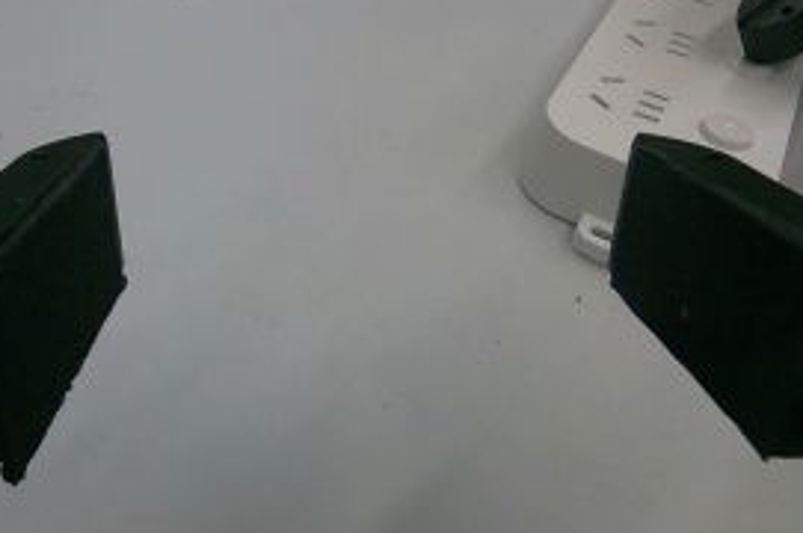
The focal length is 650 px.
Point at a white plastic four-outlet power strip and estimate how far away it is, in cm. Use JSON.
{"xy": [662, 78], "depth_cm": 21.7}
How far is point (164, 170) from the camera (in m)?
0.228
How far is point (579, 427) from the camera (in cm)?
16.5
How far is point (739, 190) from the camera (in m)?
0.081
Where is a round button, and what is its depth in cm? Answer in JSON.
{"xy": [727, 131], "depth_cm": 19.7}
